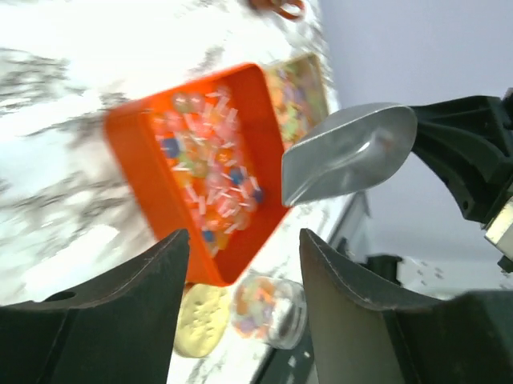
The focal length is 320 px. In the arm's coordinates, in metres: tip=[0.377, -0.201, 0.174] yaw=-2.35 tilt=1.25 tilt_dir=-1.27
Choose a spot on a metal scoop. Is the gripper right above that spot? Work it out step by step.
Metal scoop: at (362, 143)
Spot straight below the gripper: (81, 234)
Gap right in the image ≈ 0.156 m
Gap up in the image ≈ 0.081 m
Image right, in the arm's axes = (cos(yaw), sin(yaw)) = (cos(-2.35), sin(-2.35)) = (-0.703, -0.711)
Image up, in the arm's axes = (-sin(yaw), cos(yaw)) = (0.711, -0.703)
Move = gap right × image right + gap up × image up = 0.156 × (-0.703, -0.711) + 0.081 × (0.711, -0.703) = (-0.052, -0.168) m
New position = tip + move = (0.377, -0.201) + (-0.052, -0.168) = (0.325, -0.369) m
Distance to move = √((-0.052)² + (-0.168)²) = 0.176 m
Lined up (within 0.02 m)? 0.176 ≥ 0.02, so no
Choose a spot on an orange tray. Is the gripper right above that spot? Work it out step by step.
Orange tray: at (131, 123)
Spot straight below the gripper: (81, 234)
Gap right in the image ≈ 0.012 m
Gap up in the image ≈ 0.083 m
Image right, in the arm's axes = (cos(yaw), sin(yaw)) = (cos(-2.35), sin(-2.35)) = (-0.703, -0.711)
Image up, in the arm's axes = (-sin(yaw), cos(yaw)) = (0.711, -0.703)
Move = gap right × image right + gap up × image up = 0.012 × (-0.703, -0.711) + 0.083 × (0.711, -0.703) = (0.051, -0.067) m
New position = tip + move = (0.377, -0.201) + (0.051, -0.067) = (0.428, -0.268) m
Distance to move = √(0.051² + (-0.067)²) = 0.084 m
Lined up (within 0.02 m)? 0.084 ≥ 0.02, so no
